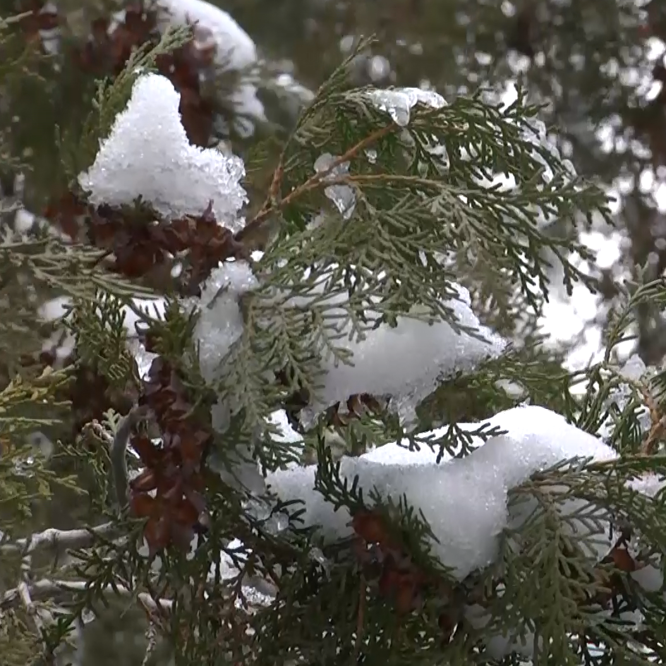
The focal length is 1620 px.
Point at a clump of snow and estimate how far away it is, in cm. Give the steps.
Position in the image: (450, 483)
Edges: (275, 522), (615, 452)
Span in pixels = √((615 - 275)² + (522 - 452)²) = 347 px
Actual span ≈ 11.5 cm
Distance from the camera = focal length · actual span / span in pixels = 1620 · 11.5 / 347 = 53.7 cm
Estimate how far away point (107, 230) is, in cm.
52.9
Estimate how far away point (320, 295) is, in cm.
50.5
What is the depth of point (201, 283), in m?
0.522
